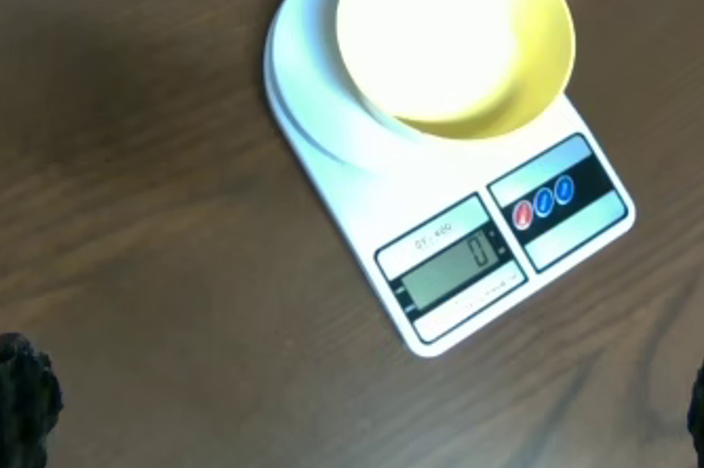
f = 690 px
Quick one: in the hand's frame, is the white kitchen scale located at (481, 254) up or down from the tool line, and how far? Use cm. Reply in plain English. It's 14.5 cm down in the gripper's frame.
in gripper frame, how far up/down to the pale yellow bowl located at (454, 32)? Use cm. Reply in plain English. The gripper should go 4.4 cm down.
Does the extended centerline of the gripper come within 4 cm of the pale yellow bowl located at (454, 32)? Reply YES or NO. NO.
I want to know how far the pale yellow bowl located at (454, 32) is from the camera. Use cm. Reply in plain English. 38.5 cm, roughly.
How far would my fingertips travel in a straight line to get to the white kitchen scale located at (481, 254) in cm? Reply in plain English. Roughly 27.8 cm.
